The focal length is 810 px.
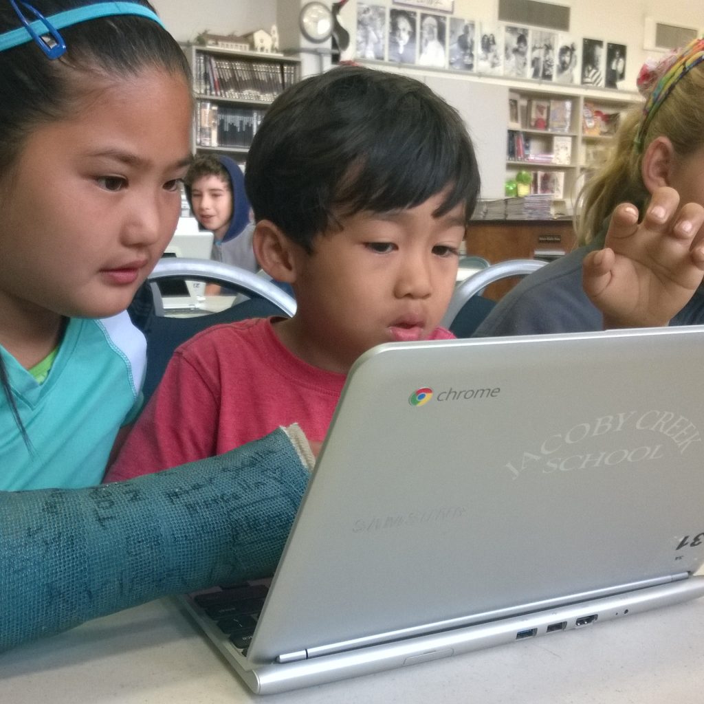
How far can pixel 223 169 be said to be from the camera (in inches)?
148

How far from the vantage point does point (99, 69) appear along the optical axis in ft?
2.30

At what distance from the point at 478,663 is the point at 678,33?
817 cm

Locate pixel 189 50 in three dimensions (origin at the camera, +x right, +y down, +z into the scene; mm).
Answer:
(-1125, -2087, 5578)

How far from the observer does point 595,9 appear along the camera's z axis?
710 centimetres

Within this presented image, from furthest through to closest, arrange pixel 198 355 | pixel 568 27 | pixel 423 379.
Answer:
pixel 568 27, pixel 198 355, pixel 423 379

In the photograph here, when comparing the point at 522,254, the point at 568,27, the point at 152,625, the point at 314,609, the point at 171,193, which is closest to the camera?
the point at 314,609

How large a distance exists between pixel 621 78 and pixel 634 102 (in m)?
6.56

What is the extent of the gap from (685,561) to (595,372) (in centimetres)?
26

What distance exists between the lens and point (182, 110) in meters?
0.75

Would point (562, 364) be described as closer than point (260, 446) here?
Yes

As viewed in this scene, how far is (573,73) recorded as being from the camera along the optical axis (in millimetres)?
7117

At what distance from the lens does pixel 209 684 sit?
46 centimetres

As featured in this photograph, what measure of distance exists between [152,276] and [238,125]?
16.7ft

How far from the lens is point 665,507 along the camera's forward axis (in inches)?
20.5

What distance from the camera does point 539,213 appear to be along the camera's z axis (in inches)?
242

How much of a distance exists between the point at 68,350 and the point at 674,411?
2.16 feet

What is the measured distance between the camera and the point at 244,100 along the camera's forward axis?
587cm

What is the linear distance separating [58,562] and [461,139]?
0.60m

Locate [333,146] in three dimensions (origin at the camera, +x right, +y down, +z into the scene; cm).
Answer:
(-2, -21, 83)

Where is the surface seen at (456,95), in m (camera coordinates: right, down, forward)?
(0.86, -2.10, 6.61)

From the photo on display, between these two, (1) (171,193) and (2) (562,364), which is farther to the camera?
(1) (171,193)

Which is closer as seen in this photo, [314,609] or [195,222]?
[314,609]
